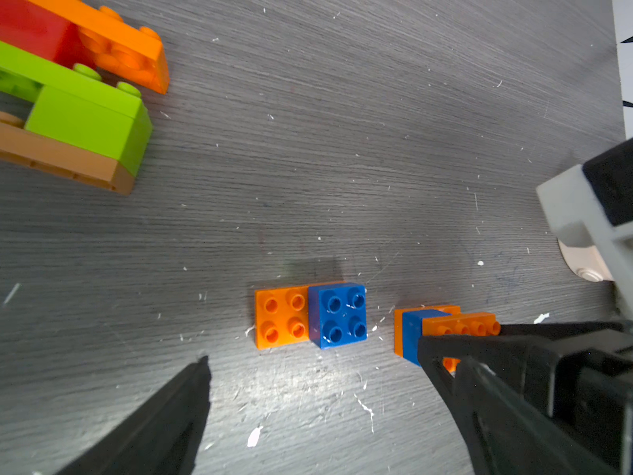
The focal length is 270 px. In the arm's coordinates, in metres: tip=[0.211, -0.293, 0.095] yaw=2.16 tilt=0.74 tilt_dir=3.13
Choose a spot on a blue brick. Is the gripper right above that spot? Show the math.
Blue brick: at (335, 301)
Where the gripper would land: (274, 336)
Error right in the picture ≈ 0.032 m
Error up in the picture ≈ 0.019 m
Picture right, in the arm's axes = (cos(yaw), sin(yaw)) = (cos(2.16), sin(2.16)) = (-0.556, 0.831)
Picture up, in the arm's axes = (-sin(yaw), cos(yaw)) = (-0.831, -0.556)
Move = error right × picture right + error up × picture up = 0.032 × (-0.556, 0.831) + 0.019 × (-0.831, -0.556) = (-0.034, 0.016) m
Target = tip + move = (0.211, -0.293) + (-0.034, 0.016) = (0.177, -0.277) m
Length of the move = √((-0.034)² + 0.016²) = 0.038 m
Lined up (within 0.02 m)? 0.038 ≥ 0.02, so no
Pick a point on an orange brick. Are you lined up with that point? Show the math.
Orange brick: at (398, 317)
Where the gripper would land: (274, 336)
Error right in the picture ≈ 0.099 m
Error up in the picture ≈ 0.000 m
Picture right, in the arm's axes = (cos(yaw), sin(yaw)) = (cos(2.16), sin(2.16)) = (-0.556, 0.831)
Picture up, in the arm's axes = (-sin(yaw), cos(yaw)) = (-0.831, -0.556)
Move = error right × picture right + error up × picture up = 0.099 × (-0.556, 0.831) + 0.000 × (-0.831, -0.556) = (-0.055, 0.082) m
Target = tip + move = (0.211, -0.293) + (-0.055, 0.082) = (0.156, -0.211) m
Length of the move = √((-0.055)² + 0.082²) = 0.099 m
Lined up (within 0.02 m)? 0.099 ≥ 0.02, so no
